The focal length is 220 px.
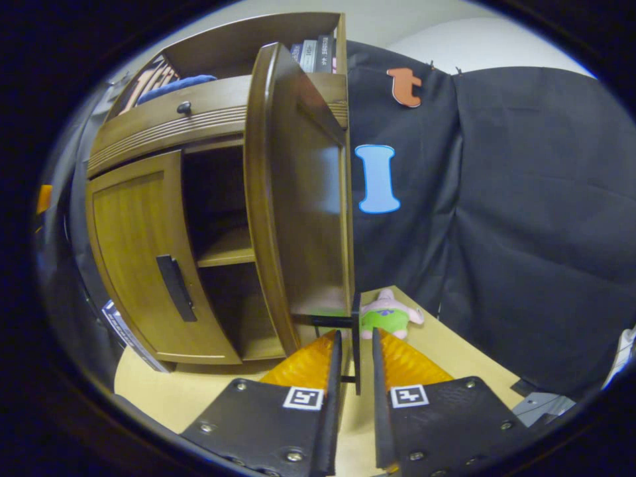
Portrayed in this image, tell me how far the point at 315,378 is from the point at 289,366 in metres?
0.019

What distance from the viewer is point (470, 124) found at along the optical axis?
0.696 metres

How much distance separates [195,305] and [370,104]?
3.127 ft

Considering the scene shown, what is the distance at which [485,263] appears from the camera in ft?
2.312

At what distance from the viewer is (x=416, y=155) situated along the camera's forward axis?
30.04 inches

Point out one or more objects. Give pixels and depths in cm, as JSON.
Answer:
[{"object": "shelf", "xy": [228, 252], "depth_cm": 37.8}, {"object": "table", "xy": [454, 352], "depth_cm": 39.3}]

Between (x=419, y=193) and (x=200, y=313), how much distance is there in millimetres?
876

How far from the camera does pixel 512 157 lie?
52.7cm

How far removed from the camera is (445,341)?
1.455ft

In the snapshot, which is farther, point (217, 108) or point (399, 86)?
point (399, 86)

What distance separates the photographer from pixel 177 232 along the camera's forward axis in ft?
0.982

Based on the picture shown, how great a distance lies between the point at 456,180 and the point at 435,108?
430 mm

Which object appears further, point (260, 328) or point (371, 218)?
point (371, 218)

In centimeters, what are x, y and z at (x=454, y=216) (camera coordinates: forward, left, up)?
(86.0, -64.2, 12.2)

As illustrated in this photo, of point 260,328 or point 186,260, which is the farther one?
point 260,328

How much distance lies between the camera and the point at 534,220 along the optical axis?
472 mm

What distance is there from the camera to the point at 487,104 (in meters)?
0.564

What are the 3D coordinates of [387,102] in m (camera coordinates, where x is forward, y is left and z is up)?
(0.714, -0.267, 0.673)
